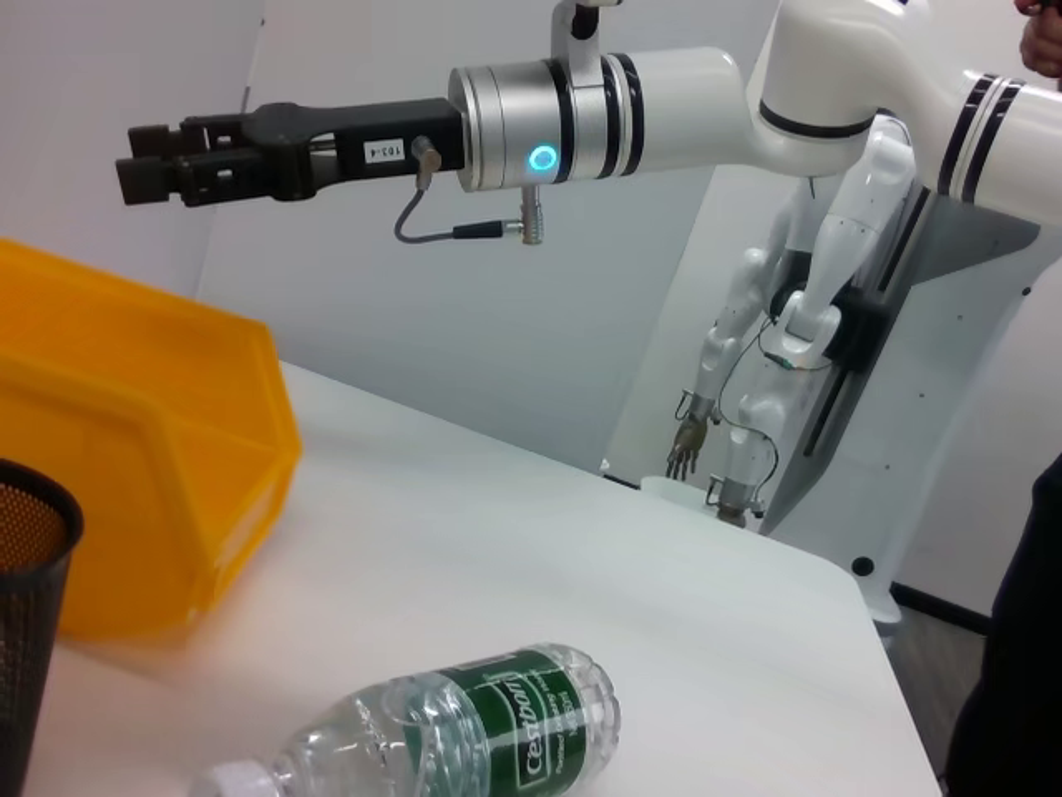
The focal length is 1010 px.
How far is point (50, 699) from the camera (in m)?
0.391
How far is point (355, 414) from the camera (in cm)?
77.5
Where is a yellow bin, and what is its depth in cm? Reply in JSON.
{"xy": [133, 480], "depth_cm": 39.3}
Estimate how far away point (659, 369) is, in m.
2.596
